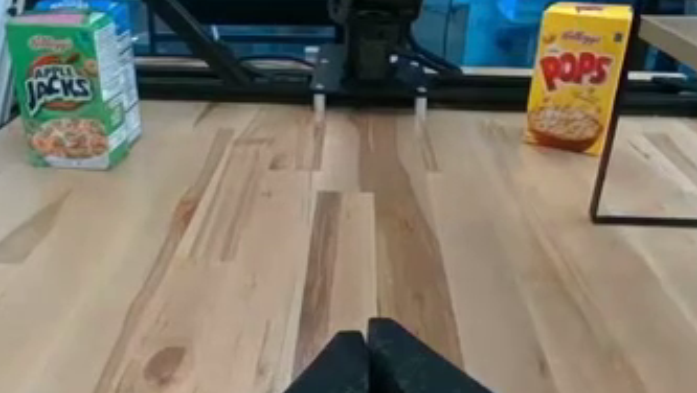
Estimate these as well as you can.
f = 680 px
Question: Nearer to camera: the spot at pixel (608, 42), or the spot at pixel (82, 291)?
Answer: the spot at pixel (82, 291)

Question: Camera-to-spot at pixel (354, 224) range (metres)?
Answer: 0.493 metres

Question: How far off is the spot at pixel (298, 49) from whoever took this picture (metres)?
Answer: 1.069 metres

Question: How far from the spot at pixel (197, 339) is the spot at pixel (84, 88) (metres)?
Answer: 0.264 metres

